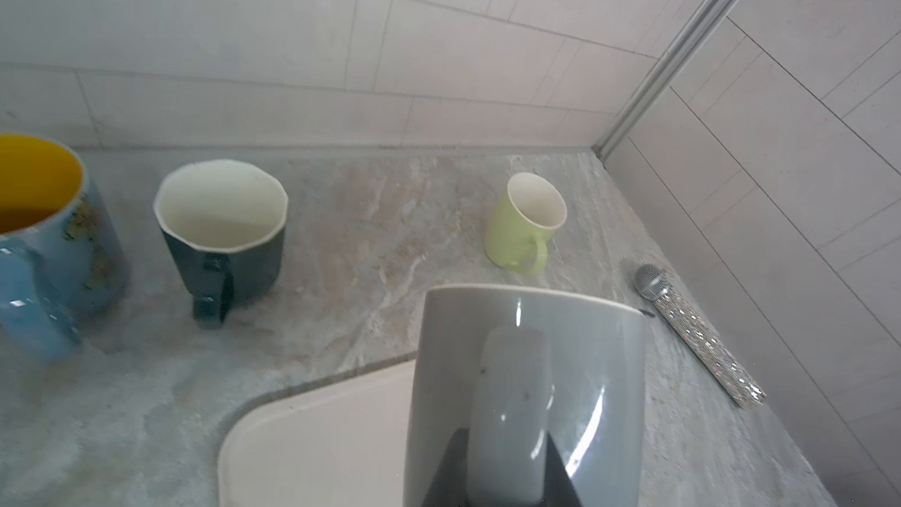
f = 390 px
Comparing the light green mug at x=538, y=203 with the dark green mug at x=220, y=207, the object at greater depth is the light green mug.
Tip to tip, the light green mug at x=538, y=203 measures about 4.7 in.
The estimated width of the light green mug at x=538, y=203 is 3.1 in.
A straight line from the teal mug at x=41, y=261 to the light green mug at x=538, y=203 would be 17.0 in long.
